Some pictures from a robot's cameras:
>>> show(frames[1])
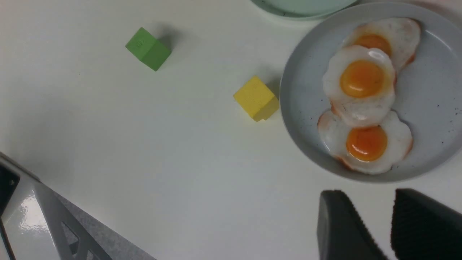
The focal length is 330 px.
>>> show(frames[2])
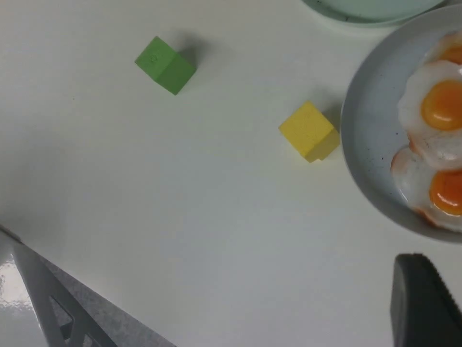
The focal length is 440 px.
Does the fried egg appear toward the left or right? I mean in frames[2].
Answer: right
